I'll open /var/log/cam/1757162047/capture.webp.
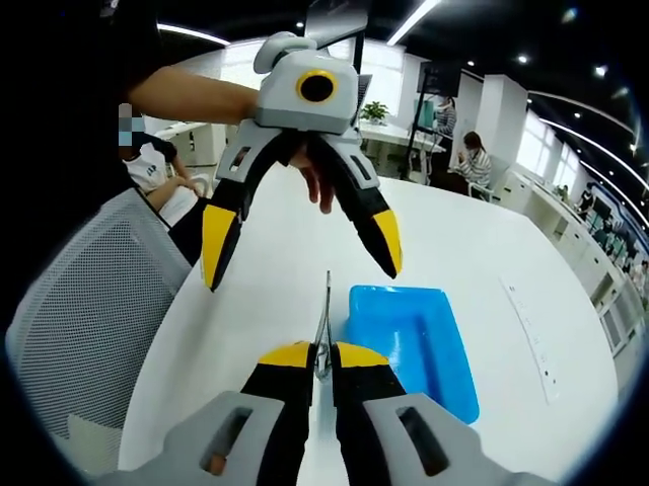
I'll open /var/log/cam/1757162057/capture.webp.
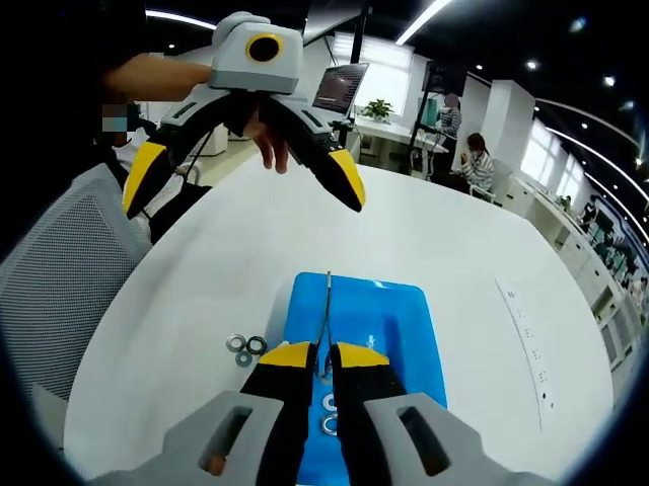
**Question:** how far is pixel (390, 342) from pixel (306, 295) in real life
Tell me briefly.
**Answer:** Straight line: 9.9 cm.

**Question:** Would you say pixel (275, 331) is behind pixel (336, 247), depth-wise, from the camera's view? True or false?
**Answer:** False

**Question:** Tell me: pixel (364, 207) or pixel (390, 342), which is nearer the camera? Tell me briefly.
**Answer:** That's pixel (390, 342).

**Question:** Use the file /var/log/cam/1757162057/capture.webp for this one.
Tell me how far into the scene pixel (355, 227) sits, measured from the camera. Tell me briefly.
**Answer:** 35.5 cm.

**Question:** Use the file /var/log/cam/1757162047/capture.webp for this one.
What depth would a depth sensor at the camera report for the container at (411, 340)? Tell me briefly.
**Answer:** Depth: 23.4 cm.

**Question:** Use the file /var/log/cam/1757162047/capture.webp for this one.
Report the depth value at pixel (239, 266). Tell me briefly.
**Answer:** 30.7 cm.

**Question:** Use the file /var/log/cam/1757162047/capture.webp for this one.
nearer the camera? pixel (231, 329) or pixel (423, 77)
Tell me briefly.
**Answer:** Pixel (231, 329) sits closer.

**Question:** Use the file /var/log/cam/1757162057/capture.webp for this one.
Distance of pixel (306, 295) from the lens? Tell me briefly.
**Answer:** I'd say 19.5 cm.

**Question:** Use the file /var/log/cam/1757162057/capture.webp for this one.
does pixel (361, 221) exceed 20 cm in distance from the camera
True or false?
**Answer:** True

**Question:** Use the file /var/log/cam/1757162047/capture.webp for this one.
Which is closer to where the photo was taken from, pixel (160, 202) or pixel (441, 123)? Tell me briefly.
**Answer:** Pixel (160, 202), by the look of it.

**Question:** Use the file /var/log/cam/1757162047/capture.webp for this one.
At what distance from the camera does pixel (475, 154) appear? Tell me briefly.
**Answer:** It's roughly 155.4 cm from the lens.

